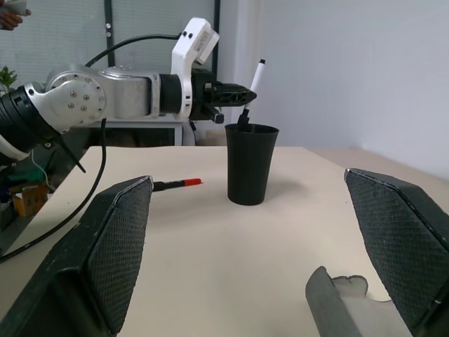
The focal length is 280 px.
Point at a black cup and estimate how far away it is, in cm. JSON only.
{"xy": [247, 171], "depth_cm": 40.7}
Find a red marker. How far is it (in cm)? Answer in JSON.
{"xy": [159, 185], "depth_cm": 45.9}
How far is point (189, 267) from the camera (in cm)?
27.7
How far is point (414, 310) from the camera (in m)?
0.07
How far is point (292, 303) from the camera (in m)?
0.24
